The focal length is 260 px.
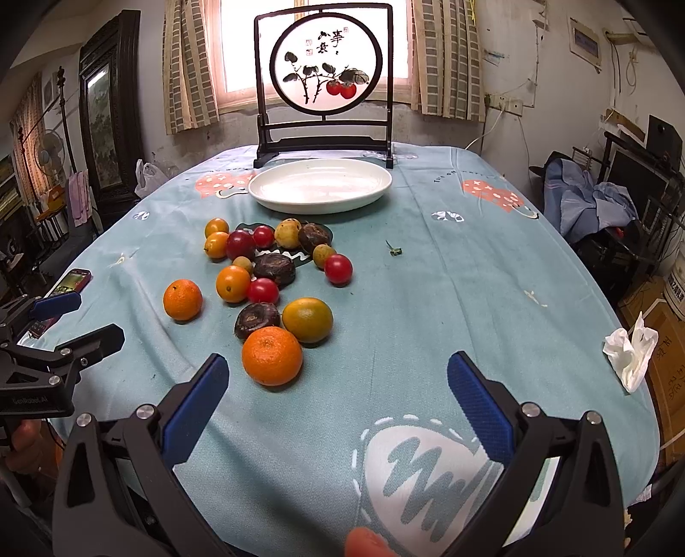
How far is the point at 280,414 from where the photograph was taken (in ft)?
0.550

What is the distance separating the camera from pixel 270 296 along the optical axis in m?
0.244

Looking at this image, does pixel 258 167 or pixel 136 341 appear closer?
pixel 136 341

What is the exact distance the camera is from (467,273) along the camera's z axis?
278 millimetres

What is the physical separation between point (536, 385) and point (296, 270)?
0.909ft

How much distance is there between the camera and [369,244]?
1.090 feet

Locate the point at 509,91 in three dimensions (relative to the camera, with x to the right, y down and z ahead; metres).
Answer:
(0.842, -0.933, 0.840)

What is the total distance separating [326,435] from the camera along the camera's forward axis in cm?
15.3

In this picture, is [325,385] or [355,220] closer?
[325,385]

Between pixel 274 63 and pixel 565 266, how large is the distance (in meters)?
0.797

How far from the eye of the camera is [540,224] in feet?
1.218

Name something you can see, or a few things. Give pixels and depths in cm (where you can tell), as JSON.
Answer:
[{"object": "white plate", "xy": [320, 185], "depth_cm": 48.9}, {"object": "window", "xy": [239, 46]}, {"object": "round painted screen", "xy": [327, 64], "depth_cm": 49.5}]

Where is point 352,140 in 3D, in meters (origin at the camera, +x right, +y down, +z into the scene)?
(0.036, -0.371, 0.632)

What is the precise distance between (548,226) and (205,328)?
563mm

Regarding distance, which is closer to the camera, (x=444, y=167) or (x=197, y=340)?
(x=197, y=340)

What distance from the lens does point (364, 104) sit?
1060 millimetres

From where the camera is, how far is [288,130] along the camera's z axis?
46.49 inches

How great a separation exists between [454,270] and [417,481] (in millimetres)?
226
